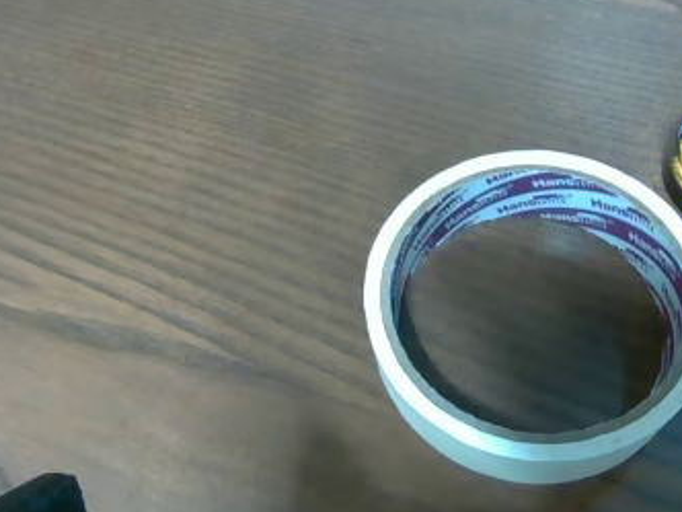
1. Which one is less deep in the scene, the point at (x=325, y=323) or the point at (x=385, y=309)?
the point at (x=385, y=309)
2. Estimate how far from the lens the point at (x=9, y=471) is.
about 19.3 centimeters
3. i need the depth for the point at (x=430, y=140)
about 23.1 centimeters
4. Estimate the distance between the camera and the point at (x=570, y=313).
about 19.1 centimeters
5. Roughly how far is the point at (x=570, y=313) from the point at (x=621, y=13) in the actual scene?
about 12.9 centimeters
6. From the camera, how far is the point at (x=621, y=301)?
about 19.0 centimeters
